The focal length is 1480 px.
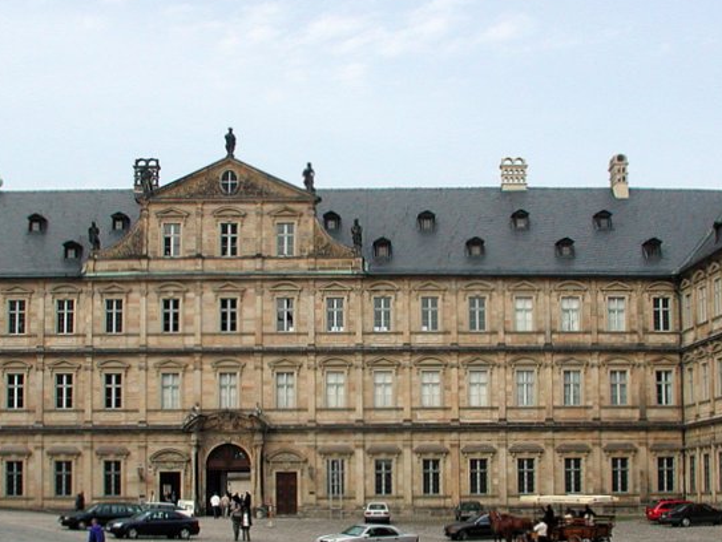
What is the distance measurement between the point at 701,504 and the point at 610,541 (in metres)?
14.7

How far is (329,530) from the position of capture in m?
71.0

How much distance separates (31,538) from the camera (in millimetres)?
58154

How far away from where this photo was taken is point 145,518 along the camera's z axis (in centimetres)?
6037

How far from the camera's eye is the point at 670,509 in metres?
73.9

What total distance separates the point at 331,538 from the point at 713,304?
106 ft

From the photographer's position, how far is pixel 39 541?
5695 cm

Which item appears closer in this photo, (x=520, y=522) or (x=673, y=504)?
(x=520, y=522)

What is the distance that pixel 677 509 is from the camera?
234 feet

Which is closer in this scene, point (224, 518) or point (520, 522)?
point (520, 522)

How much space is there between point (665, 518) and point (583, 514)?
553 inches

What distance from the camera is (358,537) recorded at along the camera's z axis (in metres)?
55.0

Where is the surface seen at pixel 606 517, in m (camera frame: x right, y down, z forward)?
(10.36, 10.39, 62.31)

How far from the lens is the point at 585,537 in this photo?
175 feet

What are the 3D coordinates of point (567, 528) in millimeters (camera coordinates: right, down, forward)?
(7478, 9336, 53655)

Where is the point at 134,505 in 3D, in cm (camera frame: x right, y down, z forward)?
(-1029, 1068, 6696)

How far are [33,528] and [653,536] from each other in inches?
1076

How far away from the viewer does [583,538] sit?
2114 inches

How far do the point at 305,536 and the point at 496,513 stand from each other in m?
9.99

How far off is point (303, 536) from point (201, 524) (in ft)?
27.5
